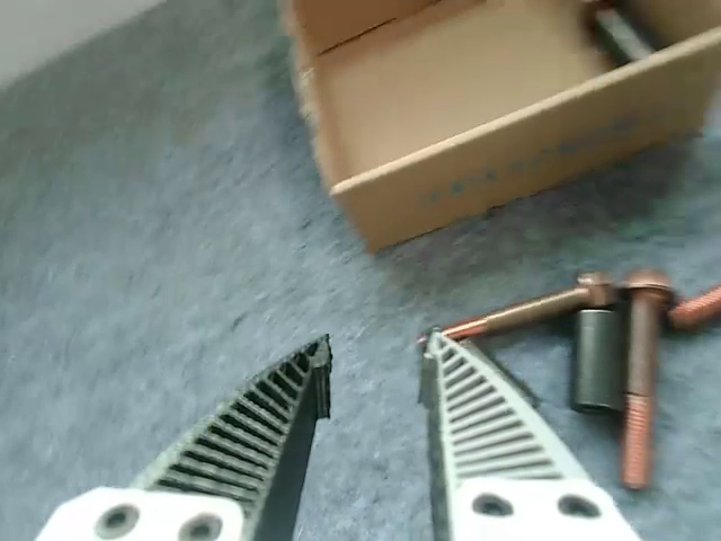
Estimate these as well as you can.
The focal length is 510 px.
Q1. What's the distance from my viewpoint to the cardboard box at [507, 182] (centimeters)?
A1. 21.0 centimeters

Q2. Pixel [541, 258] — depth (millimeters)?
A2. 211 millimeters

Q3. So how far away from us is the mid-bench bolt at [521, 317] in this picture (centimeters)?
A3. 19.4 centimeters

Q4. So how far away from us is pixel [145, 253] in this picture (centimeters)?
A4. 29.0 centimeters

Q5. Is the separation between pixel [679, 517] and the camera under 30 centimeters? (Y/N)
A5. Y

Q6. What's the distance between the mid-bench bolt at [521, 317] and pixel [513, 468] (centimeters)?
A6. 11.9 centimeters

